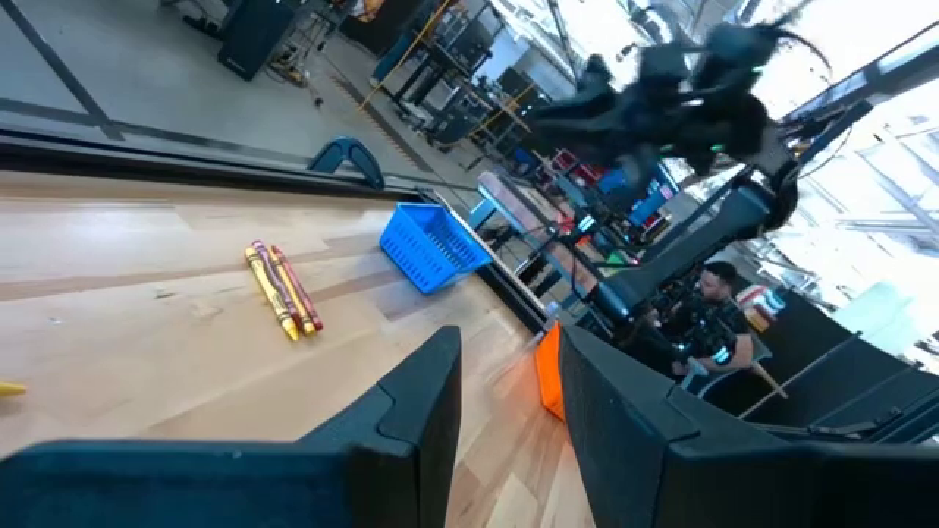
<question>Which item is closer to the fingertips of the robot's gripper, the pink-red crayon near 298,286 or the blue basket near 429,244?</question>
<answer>The pink-red crayon.</answer>
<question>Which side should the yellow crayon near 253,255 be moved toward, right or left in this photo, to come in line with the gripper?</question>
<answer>Right.</answer>
